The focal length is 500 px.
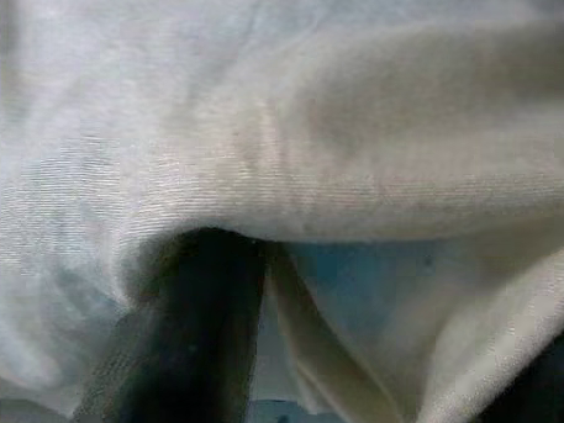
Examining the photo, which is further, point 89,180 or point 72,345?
point 72,345

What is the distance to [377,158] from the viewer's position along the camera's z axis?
0.224 ft

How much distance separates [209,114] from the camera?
0.251 feet

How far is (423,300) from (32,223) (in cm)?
6.6

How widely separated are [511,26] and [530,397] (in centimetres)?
5.7

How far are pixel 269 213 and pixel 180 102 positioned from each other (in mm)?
28

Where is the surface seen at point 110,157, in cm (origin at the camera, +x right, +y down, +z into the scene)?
(-2.6, -0.8, 7.9)

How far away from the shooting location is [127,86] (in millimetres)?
88

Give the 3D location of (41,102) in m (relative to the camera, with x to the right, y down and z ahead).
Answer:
(-0.044, -0.020, 0.096)

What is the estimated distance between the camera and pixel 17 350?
109 millimetres

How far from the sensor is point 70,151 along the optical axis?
8.5 centimetres

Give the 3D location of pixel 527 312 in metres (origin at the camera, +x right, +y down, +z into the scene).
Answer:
(0.030, 0.012, 0.060)

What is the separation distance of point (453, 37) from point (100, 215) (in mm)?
61

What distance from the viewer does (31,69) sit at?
0.339ft

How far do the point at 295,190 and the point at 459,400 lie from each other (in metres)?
0.032

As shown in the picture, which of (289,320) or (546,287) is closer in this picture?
(546,287)

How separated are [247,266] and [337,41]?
3.9cm

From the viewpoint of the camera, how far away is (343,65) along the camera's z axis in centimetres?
7.7

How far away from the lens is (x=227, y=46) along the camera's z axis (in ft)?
0.287

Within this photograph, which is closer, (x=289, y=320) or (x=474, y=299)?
(x=474, y=299)

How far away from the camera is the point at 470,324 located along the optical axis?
0.225 ft
